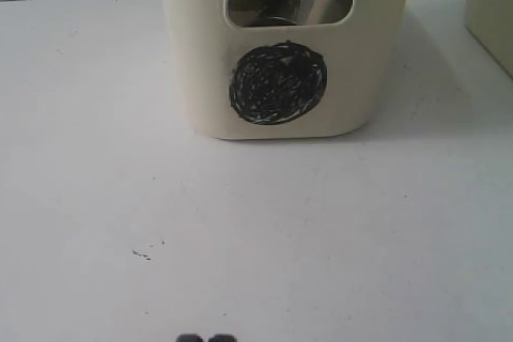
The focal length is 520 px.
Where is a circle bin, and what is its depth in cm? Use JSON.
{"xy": [360, 75], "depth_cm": 35.6}
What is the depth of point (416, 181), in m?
0.361
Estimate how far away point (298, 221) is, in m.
0.336
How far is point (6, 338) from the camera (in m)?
0.277
